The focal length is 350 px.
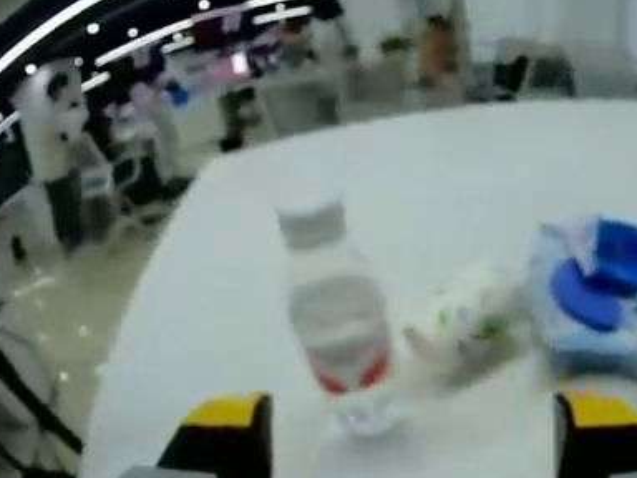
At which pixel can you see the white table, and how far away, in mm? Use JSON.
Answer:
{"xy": [533, 191], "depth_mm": 478}

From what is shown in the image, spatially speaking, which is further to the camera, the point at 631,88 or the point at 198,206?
the point at 631,88

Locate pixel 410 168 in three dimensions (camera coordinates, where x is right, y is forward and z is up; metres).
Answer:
(0.172, 0.649, 0.136)

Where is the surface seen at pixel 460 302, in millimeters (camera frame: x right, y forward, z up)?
(103, 242, -47)

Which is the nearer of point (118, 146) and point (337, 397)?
point (337, 397)

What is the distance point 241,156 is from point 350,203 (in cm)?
55.3

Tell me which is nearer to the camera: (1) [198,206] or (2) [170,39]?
(1) [198,206]

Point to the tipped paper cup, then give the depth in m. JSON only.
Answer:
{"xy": [463, 324], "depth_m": 0.232}

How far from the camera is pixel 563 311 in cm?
25.8

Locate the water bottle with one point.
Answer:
(337, 319)

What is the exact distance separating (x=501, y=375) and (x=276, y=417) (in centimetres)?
18.8

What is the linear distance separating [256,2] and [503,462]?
644.3cm

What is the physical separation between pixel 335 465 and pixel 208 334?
213mm

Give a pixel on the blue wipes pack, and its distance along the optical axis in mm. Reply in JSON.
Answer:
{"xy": [599, 294], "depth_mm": 255}

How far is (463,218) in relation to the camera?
0.46 meters

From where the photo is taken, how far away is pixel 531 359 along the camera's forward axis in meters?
0.24

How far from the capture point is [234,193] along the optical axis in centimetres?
73.8

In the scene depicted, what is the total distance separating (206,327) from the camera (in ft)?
1.26

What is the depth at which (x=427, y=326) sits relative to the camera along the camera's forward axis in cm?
24.1

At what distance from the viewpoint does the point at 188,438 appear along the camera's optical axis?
7.8 cm

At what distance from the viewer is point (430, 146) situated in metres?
0.75
